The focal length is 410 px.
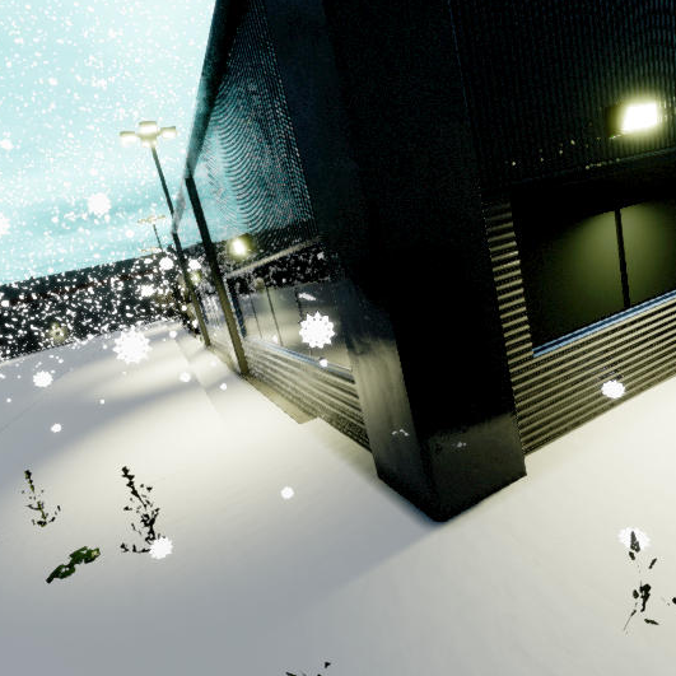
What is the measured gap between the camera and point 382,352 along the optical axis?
3.19 metres

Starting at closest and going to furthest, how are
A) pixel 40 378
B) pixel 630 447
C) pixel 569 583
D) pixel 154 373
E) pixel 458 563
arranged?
pixel 569 583 → pixel 458 563 → pixel 630 447 → pixel 40 378 → pixel 154 373

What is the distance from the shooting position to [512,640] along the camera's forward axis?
217 cm

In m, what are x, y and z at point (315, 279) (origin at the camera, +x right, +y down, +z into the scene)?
(-0.29, -0.71, 4.93)

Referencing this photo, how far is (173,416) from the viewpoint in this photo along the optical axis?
25.9 feet

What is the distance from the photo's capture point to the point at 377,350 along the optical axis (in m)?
3.26

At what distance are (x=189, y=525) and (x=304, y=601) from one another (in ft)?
5.76

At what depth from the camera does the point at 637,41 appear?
402cm

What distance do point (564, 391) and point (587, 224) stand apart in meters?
1.67

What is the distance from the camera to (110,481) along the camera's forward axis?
18.0 ft

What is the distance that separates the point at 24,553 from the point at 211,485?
1.97 m

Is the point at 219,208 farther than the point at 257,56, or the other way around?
the point at 219,208

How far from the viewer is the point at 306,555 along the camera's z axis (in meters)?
3.18

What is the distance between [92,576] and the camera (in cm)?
354

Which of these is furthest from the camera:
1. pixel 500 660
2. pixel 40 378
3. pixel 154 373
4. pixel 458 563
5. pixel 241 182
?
pixel 154 373

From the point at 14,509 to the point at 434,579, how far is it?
223 inches

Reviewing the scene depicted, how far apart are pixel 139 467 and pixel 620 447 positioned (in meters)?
5.79

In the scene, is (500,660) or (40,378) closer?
(500,660)

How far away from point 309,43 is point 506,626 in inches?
151

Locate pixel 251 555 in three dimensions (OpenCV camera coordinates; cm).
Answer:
(-72, 179, 331)

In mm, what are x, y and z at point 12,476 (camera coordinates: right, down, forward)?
(-5481, 2330, 6686)

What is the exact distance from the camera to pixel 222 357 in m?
14.2

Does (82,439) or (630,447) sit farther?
(82,439)
